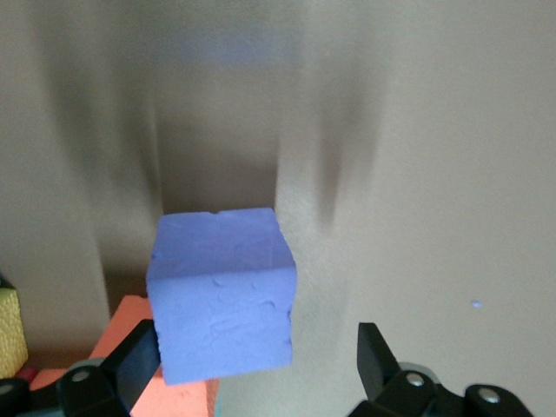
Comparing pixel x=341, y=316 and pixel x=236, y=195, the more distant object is pixel x=341, y=316.
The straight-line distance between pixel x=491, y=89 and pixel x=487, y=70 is 1.0 cm.
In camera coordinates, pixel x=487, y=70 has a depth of 16.3 cm.
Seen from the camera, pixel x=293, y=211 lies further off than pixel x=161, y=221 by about 2.9 cm.
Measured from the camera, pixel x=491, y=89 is 16.7 cm away.
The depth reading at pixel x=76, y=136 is 16.8 cm.
